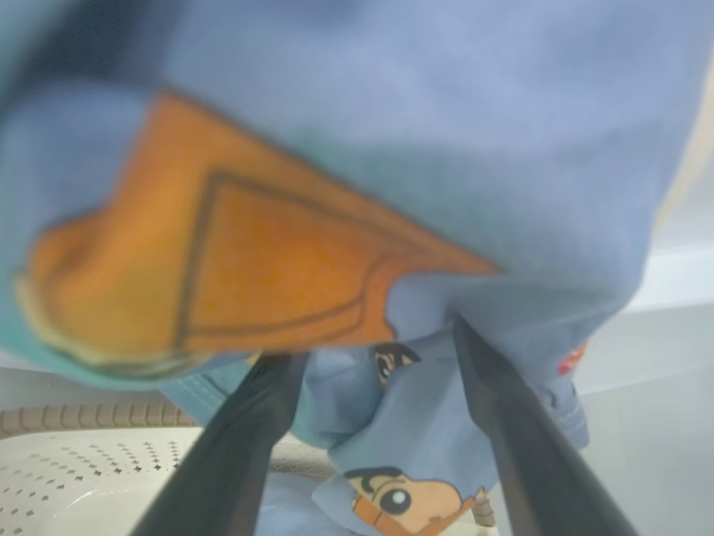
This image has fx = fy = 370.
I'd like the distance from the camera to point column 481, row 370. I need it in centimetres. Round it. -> 8 centimeters
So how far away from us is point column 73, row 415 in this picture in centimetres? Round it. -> 16 centimeters
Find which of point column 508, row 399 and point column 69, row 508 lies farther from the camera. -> point column 69, row 508
